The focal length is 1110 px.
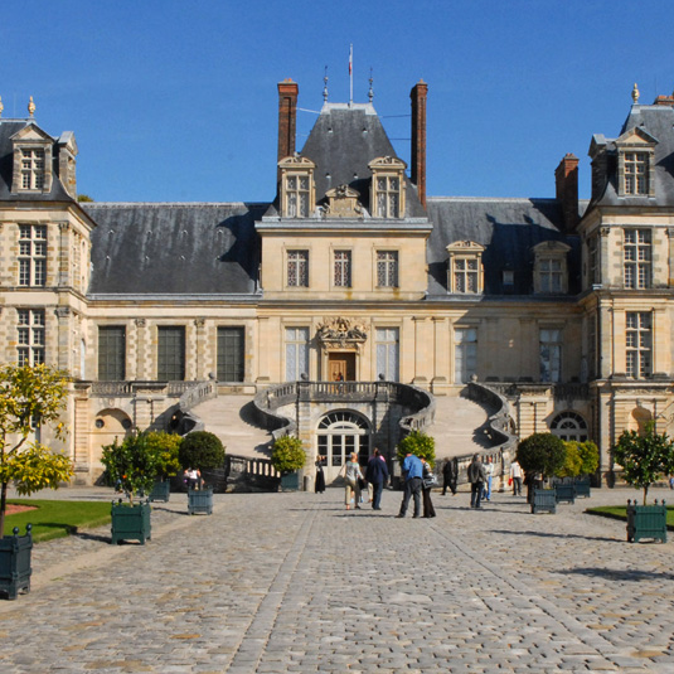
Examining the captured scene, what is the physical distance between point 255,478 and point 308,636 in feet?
84.9

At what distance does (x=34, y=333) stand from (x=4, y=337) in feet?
3.72

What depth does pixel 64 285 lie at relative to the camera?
43.0m

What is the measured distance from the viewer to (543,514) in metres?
25.4

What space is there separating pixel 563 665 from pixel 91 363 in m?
39.8

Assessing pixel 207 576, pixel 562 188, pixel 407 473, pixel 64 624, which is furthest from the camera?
pixel 562 188

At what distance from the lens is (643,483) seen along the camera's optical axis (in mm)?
22147

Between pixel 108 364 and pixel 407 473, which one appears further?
pixel 108 364

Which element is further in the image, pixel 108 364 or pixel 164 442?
pixel 108 364

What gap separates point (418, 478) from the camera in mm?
23345

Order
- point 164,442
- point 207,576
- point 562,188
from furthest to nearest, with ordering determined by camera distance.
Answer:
point 562,188 → point 164,442 → point 207,576

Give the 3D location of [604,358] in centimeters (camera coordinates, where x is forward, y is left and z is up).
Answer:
(4296, -1038, -83)

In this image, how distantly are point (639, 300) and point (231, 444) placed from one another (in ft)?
55.5

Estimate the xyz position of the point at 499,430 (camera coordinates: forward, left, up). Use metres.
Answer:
(38.17, -5.60, -3.21)

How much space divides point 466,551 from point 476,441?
21.9 m

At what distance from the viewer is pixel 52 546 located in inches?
707

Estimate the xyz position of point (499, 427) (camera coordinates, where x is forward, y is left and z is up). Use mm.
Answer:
(39073, -5737, -3202)

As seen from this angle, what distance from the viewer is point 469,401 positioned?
44.3 m

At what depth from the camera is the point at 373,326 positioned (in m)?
47.1

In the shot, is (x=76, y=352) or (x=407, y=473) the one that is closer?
(x=407, y=473)

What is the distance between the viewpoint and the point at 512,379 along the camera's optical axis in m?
46.8

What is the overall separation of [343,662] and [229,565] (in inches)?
261

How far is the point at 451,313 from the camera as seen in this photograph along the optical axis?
47.0 meters
